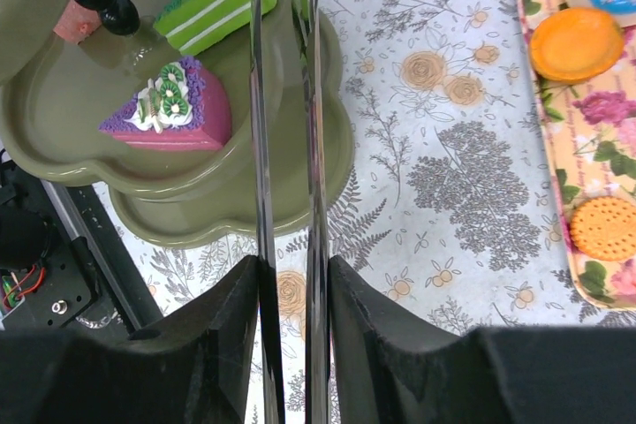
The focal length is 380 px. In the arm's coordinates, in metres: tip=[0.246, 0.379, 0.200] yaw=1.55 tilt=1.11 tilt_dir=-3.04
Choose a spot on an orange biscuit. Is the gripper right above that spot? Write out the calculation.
Orange biscuit: at (607, 225)
Where the gripper would land: (348, 283)
Error right in the image ~ 0.195 m
Error up in the image ~ 0.038 m
Image right, in the arm's axes = (cos(yaw), sin(yaw)) = (cos(1.55), sin(1.55)) = (0.021, 1.000)
Image up, in the arm's axes = (-sin(yaw), cos(yaw)) = (-1.000, 0.021)
Move = error right * image right + error up * image up = 0.195 * (0.021, 1.000) + 0.038 * (-1.000, 0.021) = (-0.034, 0.196) m
Target = tip + move = (0.246, 0.379) + (-0.034, 0.196) = (0.212, 0.575) m
Distance to move = sqrt((-0.034)**2 + 0.196**2) = 0.199 m
Lined up (within 0.02 m)? 0.199 >= 0.02, so no
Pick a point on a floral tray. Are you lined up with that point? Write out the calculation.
Floral tray: at (601, 118)
Where the gripper would land: (348, 283)
Error right in the image ~ 0.209 m
Error up in the image ~ 0.126 m
Image right, in the arm's axes = (cos(yaw), sin(yaw)) = (cos(1.55), sin(1.55)) = (0.021, 1.000)
Image up, in the arm's axes = (-sin(yaw), cos(yaw)) = (-1.000, 0.021)
Move = error right * image right + error up * image up = 0.209 * (0.021, 1.000) + 0.126 * (-1.000, 0.021) = (-0.122, 0.212) m
Target = tip + move = (0.246, 0.379) + (-0.122, 0.212) = (0.124, 0.591) m
Distance to move = sqrt((-0.122)**2 + 0.212**2) = 0.245 m
Lined up (within 0.02 m)? 0.245 >= 0.02, so no
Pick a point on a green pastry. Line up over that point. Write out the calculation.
Green pastry: at (193, 22)
Where the gripper would land: (348, 283)
Error right in the image ~ -0.067 m
Error up in the image ~ 0.148 m
Image right, in the arm's axes = (cos(yaw), sin(yaw)) = (cos(1.55), sin(1.55)) = (0.021, 1.000)
Image up, in the arm's axes = (-sin(yaw), cos(yaw)) = (-1.000, 0.021)
Move = error right * image right + error up * image up = -0.067 * (0.021, 1.000) + 0.148 * (-1.000, 0.021) = (-0.149, -0.064) m
Target = tip + move = (0.246, 0.379) + (-0.149, -0.064) = (0.097, 0.315) m
Distance to move = sqrt((-0.149)**2 + (-0.064)**2) = 0.162 m
Lined up to begin with (within 0.02 m)? 0.162 >= 0.02, so no
